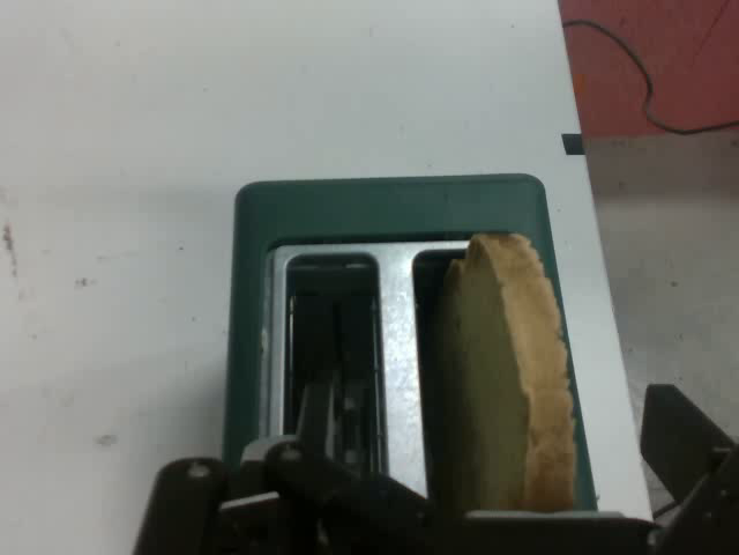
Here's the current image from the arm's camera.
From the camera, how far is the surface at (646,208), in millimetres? Depth: 1154 mm.
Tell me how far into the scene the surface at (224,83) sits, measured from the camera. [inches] Close to 20.9 in.
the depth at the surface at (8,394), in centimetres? Estimated at 42.6 cm.
